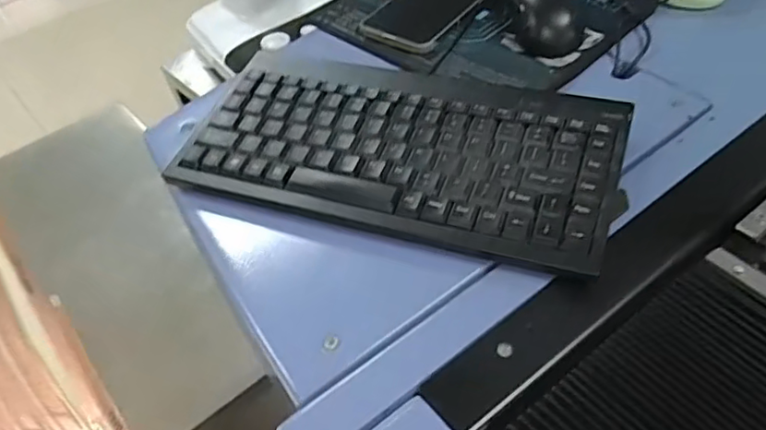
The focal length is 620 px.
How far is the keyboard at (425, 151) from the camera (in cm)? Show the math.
Opposite edges: (203, 118), (615, 201)
Actual span ≈ 29.1 cm
Span in pixels = sqrt((615 - 203)^2 + (201 - 118)^2) = 420 px
Distance from the camera = focal length * actual span / span in pixels = 620 * 29.1 / 420 = 43.0 cm
